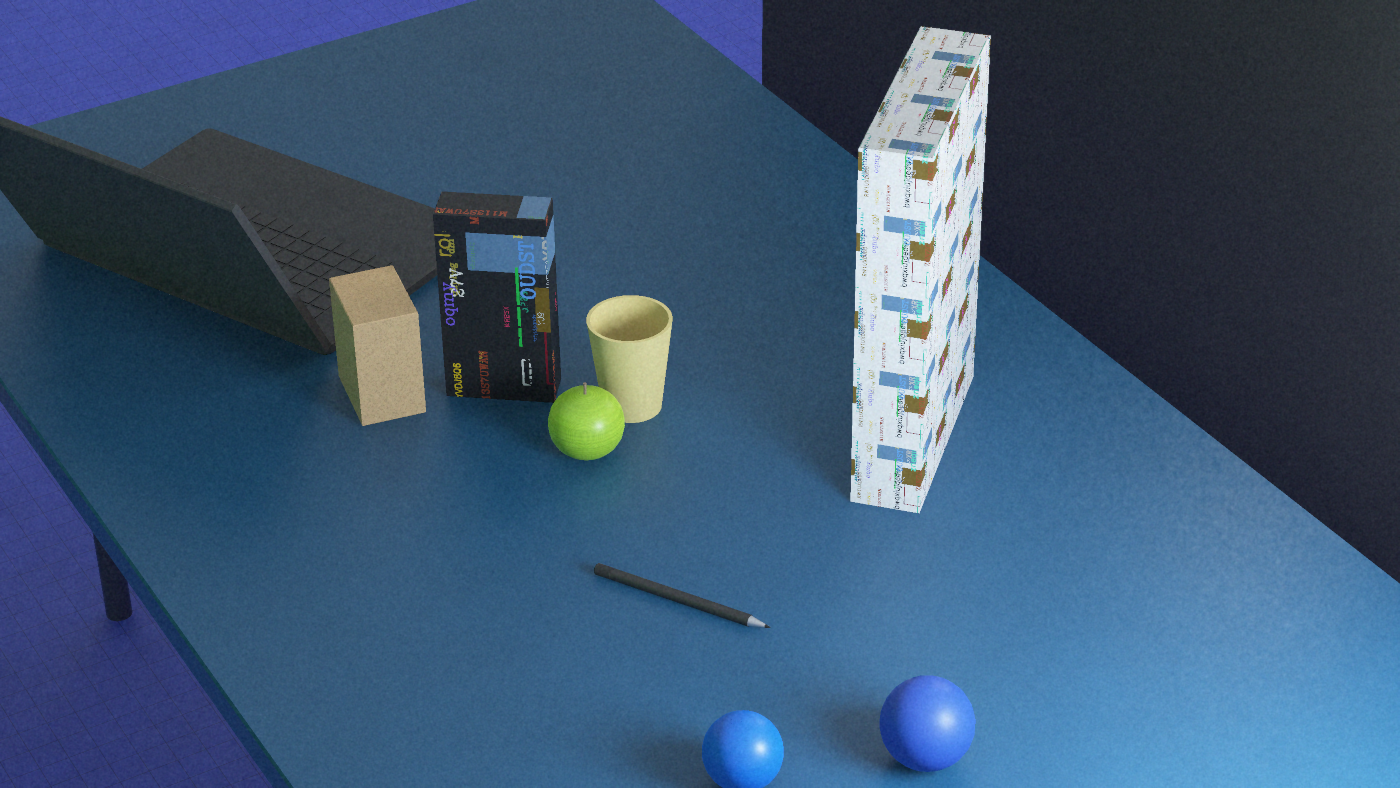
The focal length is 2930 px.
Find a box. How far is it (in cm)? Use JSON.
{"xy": [917, 266], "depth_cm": 216.1}
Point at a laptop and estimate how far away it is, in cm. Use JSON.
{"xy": [214, 231], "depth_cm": 236.3}
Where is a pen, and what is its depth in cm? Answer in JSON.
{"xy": [677, 596], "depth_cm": 219.8}
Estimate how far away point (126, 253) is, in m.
2.530
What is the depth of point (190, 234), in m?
2.400
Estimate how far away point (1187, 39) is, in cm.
256.8
